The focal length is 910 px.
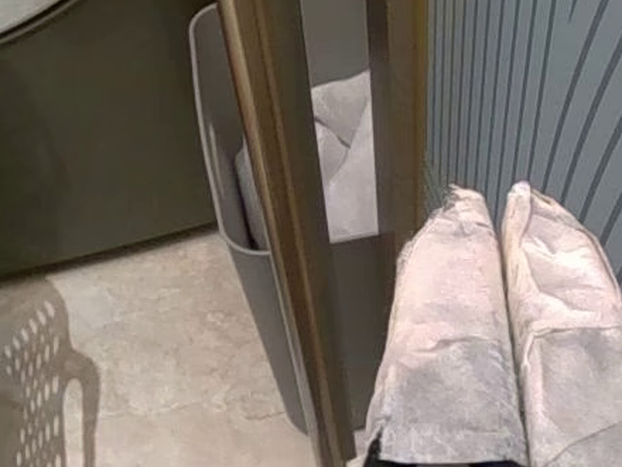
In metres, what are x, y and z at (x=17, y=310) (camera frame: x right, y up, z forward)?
(-0.281, -0.075, 0.927)

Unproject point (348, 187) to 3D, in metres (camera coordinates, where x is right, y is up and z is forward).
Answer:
(0.032, 0.037, 0.743)

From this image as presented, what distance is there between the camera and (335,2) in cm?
73.8

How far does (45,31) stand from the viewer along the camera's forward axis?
737mm

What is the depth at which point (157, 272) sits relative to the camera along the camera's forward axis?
943 mm

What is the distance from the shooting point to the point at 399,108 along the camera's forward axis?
327 millimetres

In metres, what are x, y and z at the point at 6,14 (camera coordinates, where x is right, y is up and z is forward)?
(-0.222, 0.161, 0.711)

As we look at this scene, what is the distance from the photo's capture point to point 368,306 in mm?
649

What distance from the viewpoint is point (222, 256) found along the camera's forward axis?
0.948 meters

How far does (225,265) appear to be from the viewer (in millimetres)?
940

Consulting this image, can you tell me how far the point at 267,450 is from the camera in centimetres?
81.9

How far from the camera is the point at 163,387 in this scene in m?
0.867
